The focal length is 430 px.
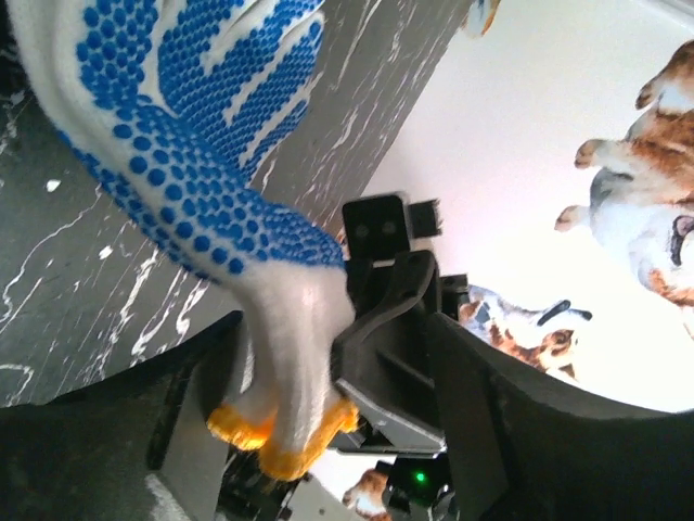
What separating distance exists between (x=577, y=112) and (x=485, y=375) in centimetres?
67.0

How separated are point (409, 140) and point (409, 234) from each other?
1.478ft

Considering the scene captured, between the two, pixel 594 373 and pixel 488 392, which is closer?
pixel 488 392

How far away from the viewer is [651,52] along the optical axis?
1.935 ft

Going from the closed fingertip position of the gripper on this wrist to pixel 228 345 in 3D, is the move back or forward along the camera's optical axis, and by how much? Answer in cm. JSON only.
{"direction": "back", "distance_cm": 3.7}

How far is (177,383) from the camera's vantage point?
8.2cm

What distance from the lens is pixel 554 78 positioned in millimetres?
618

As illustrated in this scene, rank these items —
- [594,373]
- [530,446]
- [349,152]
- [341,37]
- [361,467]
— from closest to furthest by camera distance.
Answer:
[530,446] < [341,37] < [349,152] < [594,373] < [361,467]

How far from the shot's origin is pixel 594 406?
6.5cm

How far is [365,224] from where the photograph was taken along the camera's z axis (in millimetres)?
267

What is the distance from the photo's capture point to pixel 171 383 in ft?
0.269

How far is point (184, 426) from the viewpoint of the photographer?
0.082 meters

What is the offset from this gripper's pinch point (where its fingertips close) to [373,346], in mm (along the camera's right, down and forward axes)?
(14, 12, 11)

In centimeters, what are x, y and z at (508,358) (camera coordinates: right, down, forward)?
(3.9, 2.2, 9.8)

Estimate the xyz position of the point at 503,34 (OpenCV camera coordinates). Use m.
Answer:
(0.244, -0.340, 0.622)

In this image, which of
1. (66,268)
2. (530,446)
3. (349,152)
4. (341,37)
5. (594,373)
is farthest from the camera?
(594,373)

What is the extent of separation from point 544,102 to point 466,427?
26.06 inches

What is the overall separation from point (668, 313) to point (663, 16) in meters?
0.422

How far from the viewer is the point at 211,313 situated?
348 mm

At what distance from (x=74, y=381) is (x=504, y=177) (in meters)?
0.620

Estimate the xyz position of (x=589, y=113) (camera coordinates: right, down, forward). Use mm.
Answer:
(368, -221, 617)

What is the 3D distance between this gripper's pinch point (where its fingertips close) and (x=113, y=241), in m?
0.103

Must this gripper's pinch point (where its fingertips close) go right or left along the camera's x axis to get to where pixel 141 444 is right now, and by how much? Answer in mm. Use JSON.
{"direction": "left", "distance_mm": 30}

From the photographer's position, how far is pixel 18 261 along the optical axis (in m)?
0.139

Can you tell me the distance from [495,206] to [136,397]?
0.667 meters

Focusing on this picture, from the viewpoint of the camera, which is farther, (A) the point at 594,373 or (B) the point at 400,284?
(A) the point at 594,373

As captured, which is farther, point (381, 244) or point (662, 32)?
point (662, 32)
